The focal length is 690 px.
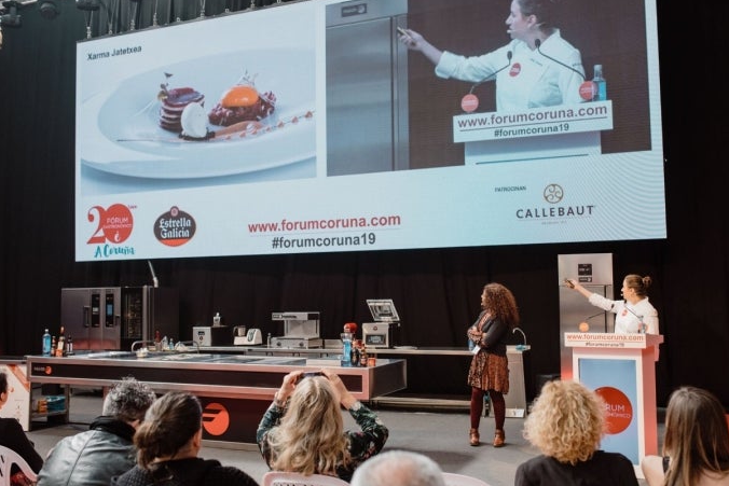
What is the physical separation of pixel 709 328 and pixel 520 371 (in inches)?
70.9

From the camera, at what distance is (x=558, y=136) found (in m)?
6.12

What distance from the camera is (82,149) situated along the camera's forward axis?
833 centimetres

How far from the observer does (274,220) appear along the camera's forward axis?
286 inches

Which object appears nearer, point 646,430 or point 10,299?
point 646,430

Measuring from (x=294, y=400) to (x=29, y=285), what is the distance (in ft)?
27.6

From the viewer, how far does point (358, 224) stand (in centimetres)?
683

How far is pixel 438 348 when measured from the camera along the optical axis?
6.80 m

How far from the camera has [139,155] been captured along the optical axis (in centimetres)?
800

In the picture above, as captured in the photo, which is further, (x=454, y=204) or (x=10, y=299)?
(x=10, y=299)

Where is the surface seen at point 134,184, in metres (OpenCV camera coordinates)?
(-2.67, -0.67, 8.01)

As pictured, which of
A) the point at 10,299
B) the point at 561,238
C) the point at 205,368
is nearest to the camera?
the point at 205,368

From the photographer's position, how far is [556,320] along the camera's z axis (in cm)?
683

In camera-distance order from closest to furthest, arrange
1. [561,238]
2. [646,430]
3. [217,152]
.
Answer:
[646,430] → [561,238] → [217,152]

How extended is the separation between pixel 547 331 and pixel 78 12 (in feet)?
24.8

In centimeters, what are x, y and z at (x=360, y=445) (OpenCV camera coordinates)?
(-1, 79, 267)

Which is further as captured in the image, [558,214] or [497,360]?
[558,214]

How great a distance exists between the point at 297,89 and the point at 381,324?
2.60 meters

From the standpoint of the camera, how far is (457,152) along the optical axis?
6.52 metres

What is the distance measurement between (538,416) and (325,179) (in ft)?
16.6

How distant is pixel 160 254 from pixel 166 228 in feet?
0.99

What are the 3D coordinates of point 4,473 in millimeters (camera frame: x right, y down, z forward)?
(-1396, 896, 2681)

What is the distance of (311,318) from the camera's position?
23.9 ft
